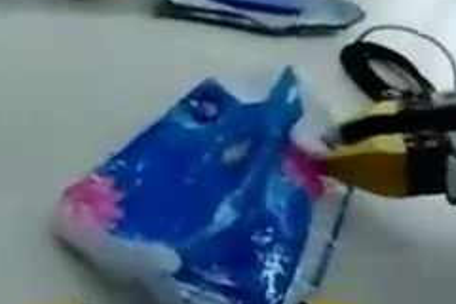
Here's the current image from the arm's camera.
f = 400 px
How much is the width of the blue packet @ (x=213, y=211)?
0.109 m
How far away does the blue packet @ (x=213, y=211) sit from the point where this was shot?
0.161 m
